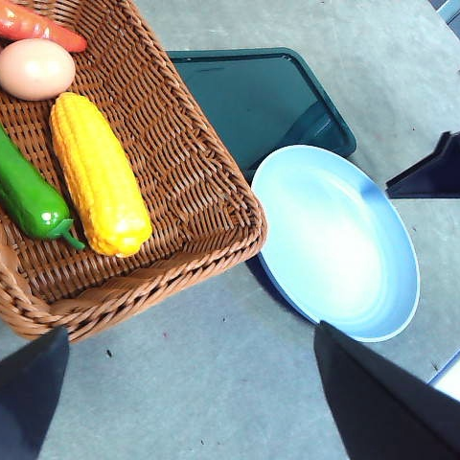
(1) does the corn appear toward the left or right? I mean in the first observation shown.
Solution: Left
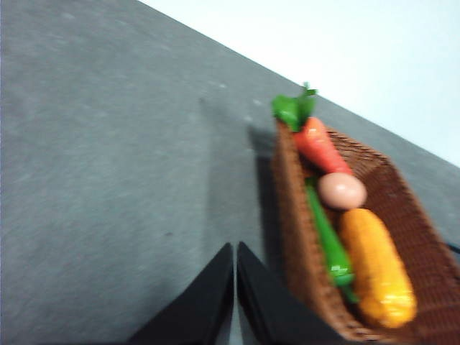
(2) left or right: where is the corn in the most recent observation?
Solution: Right
